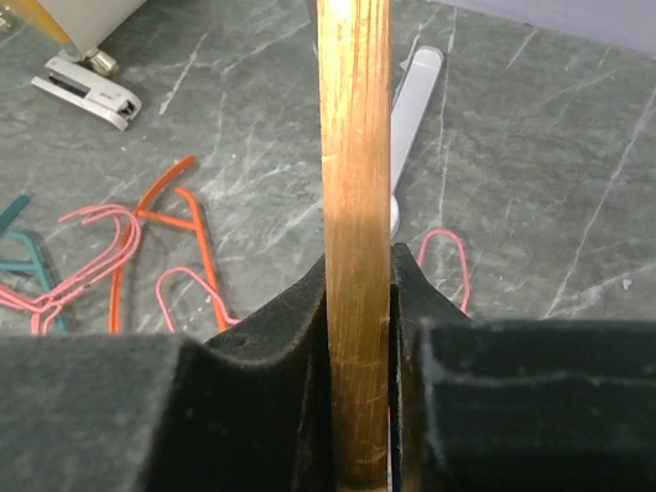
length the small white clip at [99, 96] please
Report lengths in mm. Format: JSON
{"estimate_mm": 101}

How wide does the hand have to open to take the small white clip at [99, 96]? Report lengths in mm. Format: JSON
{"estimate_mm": 36}

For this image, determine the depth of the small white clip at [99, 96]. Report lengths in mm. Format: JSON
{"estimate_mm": 474}

